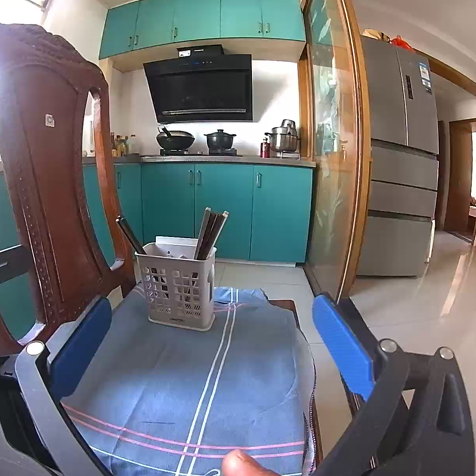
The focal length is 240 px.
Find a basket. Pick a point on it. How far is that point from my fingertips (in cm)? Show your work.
Where the fingertips would meet: at (215, 294), depth ≈ 12.9 cm
Basket: at (176, 285), depth ≈ 43.8 cm
Forward = object depth − fingertip depth = 43.8 − 12.9 = 30.9 cm
Right of the fingertips ≈ -7.0 cm
Down from the fingertips ≈ 7.2 cm
Total distance = √(forward² + right² + down²) = √(30.9² + (-7.0)² + 7.2²) = 32.5 cm
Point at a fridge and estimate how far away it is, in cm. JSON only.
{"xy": [403, 112], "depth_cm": 121.1}
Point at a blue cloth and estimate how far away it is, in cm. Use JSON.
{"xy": [163, 400], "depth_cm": 27.8}
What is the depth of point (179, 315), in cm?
45.9
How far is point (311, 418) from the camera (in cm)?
24.2
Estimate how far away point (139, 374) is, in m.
0.328
